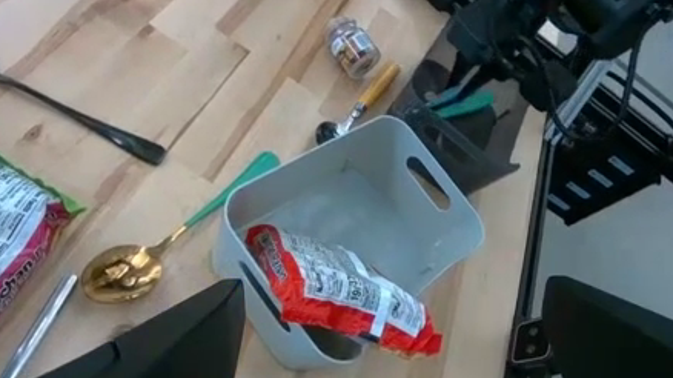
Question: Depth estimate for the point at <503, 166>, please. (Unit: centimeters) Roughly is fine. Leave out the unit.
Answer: 52

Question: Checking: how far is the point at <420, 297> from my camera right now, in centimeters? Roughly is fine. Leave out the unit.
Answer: 45

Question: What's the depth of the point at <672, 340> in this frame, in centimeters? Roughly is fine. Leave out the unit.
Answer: 7

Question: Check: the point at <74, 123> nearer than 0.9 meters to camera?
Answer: Yes

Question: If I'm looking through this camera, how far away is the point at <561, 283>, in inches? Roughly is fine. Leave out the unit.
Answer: 4

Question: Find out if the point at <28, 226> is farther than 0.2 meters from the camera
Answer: Yes

